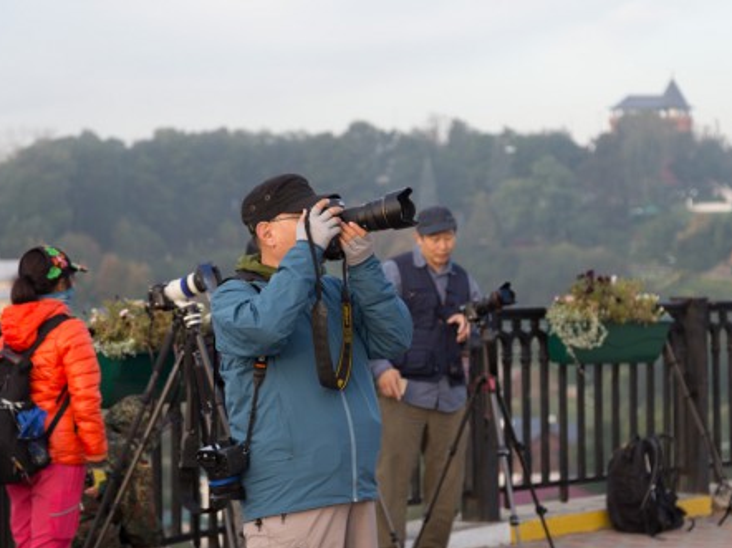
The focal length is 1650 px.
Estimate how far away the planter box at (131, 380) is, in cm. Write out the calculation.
Opposite edges: (97, 360), (173, 360)
Physical span ≈ 33.8 cm
Span in pixels = 173 − 97 = 76 px
Distance = focal length × physical span ÷ span in pixels = 1650 × 33.8 ÷ 76 = 733.8 cm
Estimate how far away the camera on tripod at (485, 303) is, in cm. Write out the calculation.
Opposite edges: (466, 318), (513, 290)
Physical span ≈ 26.2 cm
Span in pixels = √((513 − 466)² + (318 − 290)²) = 55 px
Distance = focal length × physical span ÷ span in pixels = 1650 × 26.2 ÷ 55 = 786.0 cm
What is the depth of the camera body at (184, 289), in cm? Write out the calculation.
Opposite edges: (147, 305), (220, 272)
Physical span ≈ 30.5 cm
Span in pixels = √((220 − 147)² + (305 − 272)²) = 80 px
Distance = focal length × physical span ÷ span in pixels = 1650 × 30.5 ÷ 80 = 629.1 cm
